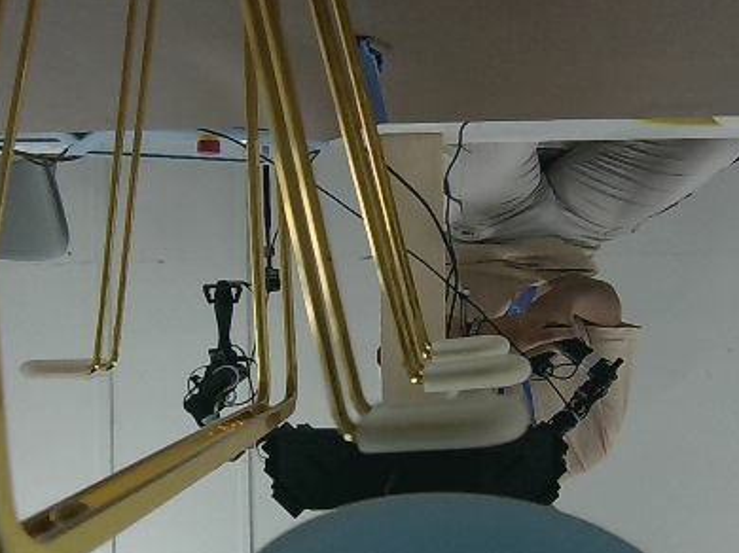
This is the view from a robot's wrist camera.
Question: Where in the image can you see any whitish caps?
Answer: [436, 423]

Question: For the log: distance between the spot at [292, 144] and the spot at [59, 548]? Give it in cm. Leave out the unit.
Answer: 7.3

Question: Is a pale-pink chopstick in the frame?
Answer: No

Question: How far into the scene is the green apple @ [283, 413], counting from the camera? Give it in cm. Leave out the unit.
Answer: No green apple in this image

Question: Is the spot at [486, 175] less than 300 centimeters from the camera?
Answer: Yes

